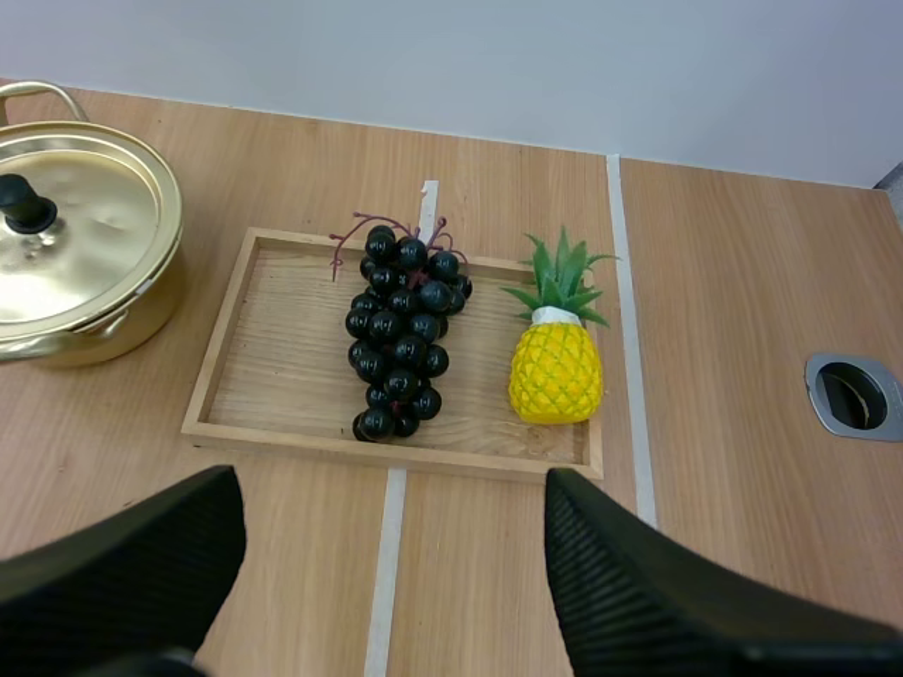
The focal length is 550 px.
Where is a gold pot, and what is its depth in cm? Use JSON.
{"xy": [92, 271], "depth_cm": 31.8}
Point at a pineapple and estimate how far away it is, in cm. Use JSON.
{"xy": [556, 366], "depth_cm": 32.7}
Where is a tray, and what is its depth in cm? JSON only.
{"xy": [277, 388], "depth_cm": 36.2}
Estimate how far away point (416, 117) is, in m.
0.486
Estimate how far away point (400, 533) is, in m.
0.336
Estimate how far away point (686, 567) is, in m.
0.072
